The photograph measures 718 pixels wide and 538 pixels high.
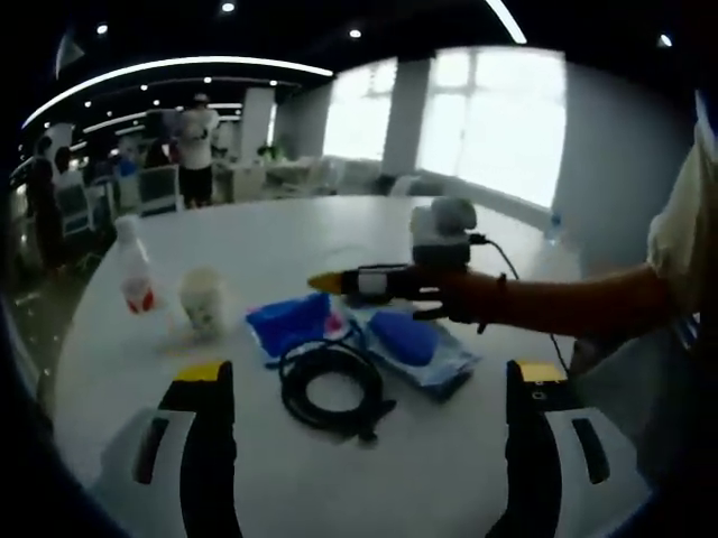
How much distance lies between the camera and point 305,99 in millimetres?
4390

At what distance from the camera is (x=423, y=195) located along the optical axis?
2800 mm

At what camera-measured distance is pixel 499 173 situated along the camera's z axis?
2.032m

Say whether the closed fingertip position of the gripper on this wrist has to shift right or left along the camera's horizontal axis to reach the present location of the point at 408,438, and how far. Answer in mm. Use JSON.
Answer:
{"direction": "right", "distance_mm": 43}

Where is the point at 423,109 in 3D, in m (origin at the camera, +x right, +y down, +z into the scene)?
(0.685, -1.917, 2.469)

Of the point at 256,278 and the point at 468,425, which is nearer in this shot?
the point at 468,425

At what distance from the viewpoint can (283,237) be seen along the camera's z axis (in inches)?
24.28

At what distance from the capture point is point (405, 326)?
34.3cm

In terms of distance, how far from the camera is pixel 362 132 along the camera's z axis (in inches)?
135.04

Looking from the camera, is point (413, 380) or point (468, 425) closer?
point (468, 425)

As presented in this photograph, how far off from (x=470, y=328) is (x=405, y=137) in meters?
3.020

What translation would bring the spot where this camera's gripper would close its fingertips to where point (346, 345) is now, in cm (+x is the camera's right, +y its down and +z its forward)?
(-2.5, 5.0, 15.1)

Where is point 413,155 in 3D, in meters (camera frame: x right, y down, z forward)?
(0.570, -1.369, 2.775)

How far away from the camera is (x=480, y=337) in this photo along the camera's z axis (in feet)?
1.135

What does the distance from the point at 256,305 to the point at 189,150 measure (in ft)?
7.894

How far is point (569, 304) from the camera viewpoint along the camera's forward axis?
16.1 centimetres

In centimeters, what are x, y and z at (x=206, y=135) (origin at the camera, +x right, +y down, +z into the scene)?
(-162.5, -128.8, 172.9)

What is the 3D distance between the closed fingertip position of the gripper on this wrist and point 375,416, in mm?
130

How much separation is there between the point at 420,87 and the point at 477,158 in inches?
49.74

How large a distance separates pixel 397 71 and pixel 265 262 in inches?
136.88

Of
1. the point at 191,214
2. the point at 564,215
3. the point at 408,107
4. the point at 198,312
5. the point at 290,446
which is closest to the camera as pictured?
the point at 290,446

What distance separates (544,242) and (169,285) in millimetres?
1648

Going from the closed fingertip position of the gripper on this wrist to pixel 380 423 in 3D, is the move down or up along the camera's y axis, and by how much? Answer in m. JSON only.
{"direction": "down", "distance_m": 0.114}

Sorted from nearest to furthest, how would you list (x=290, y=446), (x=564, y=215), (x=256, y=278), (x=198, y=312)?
(x=290, y=446) → (x=198, y=312) → (x=256, y=278) → (x=564, y=215)

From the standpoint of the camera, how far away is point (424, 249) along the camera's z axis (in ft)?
0.786

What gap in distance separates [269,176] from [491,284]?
11.132 ft

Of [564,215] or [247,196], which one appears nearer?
[564,215]
